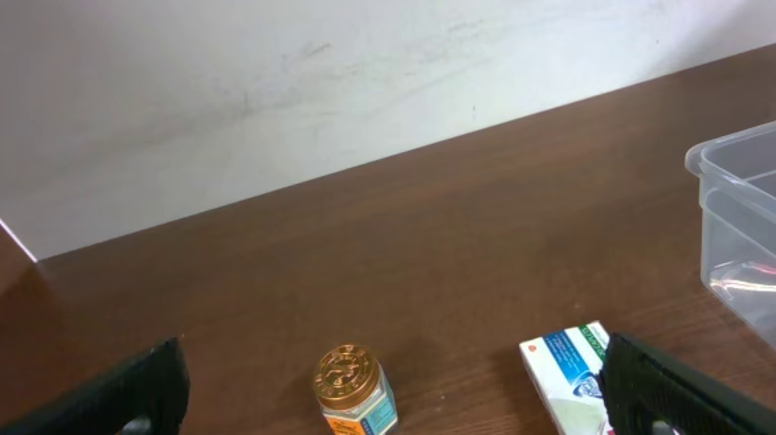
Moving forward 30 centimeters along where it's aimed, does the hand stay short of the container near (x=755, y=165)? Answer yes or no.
No.

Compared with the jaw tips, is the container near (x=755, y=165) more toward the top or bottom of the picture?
The container near (x=755, y=165) is nearer the top of the picture than the jaw tips.

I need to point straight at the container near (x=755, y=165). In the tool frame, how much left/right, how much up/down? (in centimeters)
The gripper should go 22.7 centimeters to the right and 2.4 centimeters down.

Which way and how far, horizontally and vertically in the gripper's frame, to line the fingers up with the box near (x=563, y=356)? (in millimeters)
Aligning the claw with the box near (x=563, y=356) in the gripper's own frame takes 95 millimeters to the right and 114 millimeters down.

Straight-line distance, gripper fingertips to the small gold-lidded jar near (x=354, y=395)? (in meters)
Distance is 0.158 meters.

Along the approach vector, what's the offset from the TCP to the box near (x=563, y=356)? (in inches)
4.4 inches along the approach axis.

